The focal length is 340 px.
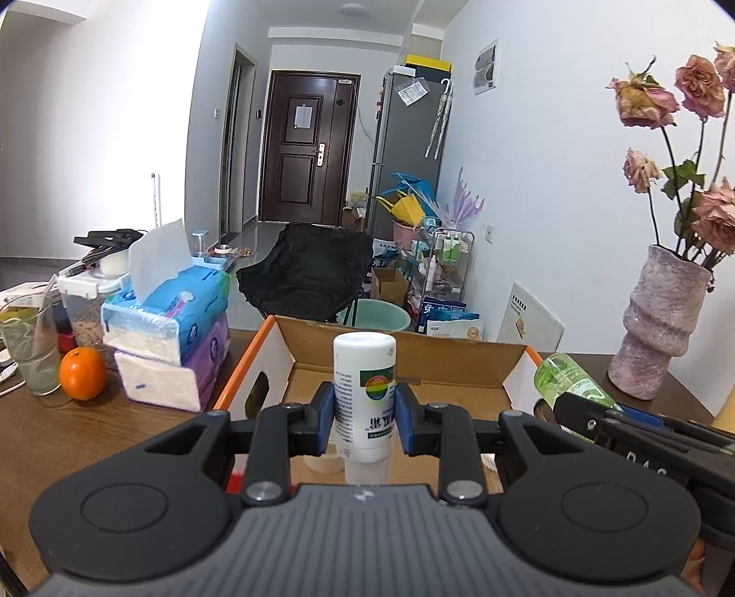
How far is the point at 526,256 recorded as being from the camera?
133.7cm

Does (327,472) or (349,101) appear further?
(349,101)

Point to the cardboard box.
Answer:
[404, 356]

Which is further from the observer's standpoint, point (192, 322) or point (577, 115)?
point (577, 115)

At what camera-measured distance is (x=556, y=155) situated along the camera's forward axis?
43.26 inches

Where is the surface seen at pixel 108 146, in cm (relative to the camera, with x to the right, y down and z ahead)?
(-205.1, -127.1, 193.4)

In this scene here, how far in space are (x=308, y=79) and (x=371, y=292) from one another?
10.630ft

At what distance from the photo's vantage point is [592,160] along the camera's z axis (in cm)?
88.2

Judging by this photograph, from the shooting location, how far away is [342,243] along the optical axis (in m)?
1.590

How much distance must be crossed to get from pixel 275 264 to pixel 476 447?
62.49 inches

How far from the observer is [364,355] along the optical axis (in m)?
0.123

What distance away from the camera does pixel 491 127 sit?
170.1 cm

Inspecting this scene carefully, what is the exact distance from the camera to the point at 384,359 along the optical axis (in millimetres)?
125

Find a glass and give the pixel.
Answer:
(28, 354)

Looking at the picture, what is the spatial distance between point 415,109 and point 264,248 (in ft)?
6.461

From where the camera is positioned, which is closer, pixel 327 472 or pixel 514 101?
pixel 327 472

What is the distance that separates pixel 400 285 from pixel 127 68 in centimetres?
273.9

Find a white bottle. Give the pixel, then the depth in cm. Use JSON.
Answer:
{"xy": [365, 391], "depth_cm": 12.5}

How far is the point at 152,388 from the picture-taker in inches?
11.99

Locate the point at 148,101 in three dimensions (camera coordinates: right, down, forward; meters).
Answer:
(-1.631, -1.540, 1.848)
